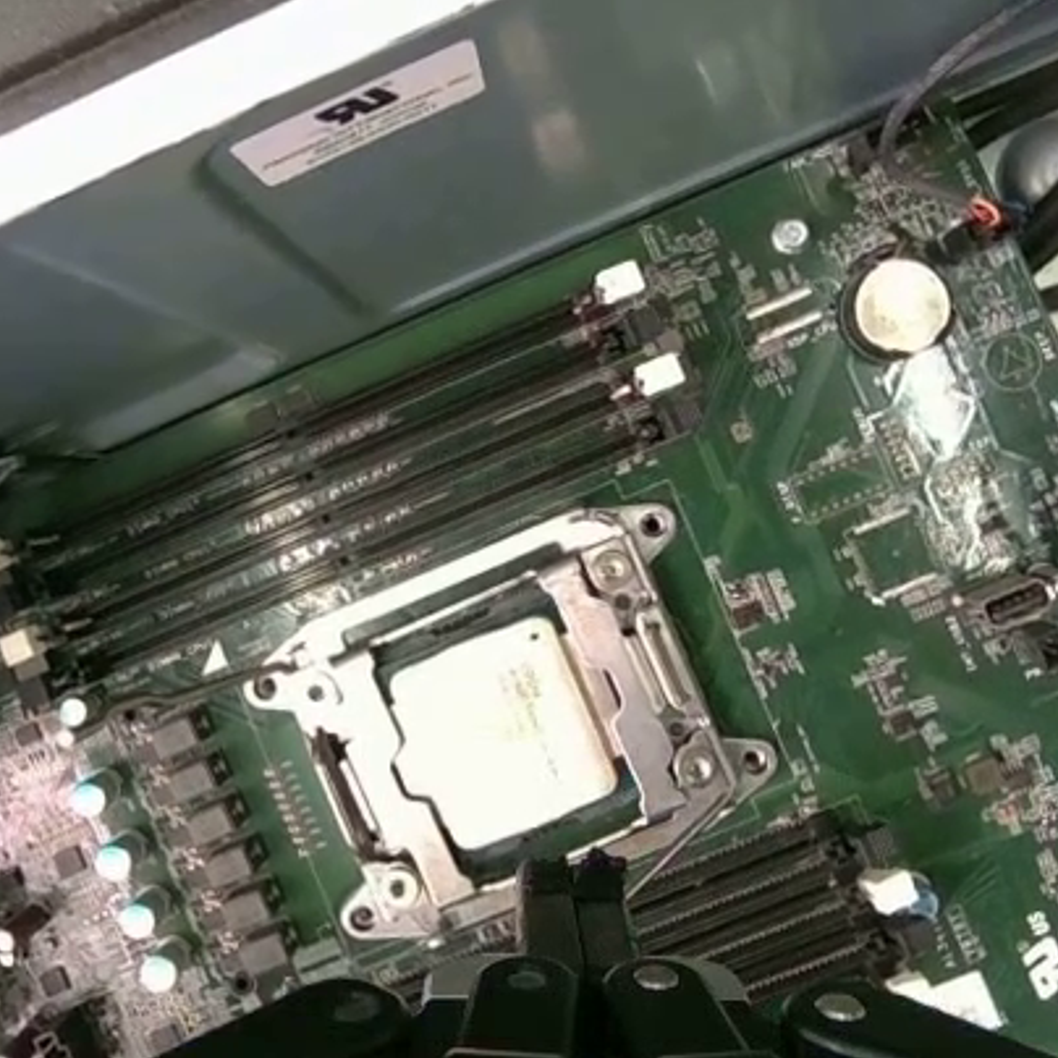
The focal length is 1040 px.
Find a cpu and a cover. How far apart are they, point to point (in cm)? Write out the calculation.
Cpu: pixel (501, 726), depth ≈ 22.1 cm
Cover: pixel (684, 700), depth ≈ 22.0 cm
Difference across the image ≈ 3.9 cm
Depth difference = 22.1 - 22.0 = 0.1 cm
Total distance = √(difference across the image² + depth difference²) = √(3.9² + 0.1²) = 3.9 cm
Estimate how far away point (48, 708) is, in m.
0.235
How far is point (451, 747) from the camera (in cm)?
22.3
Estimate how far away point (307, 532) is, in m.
0.232
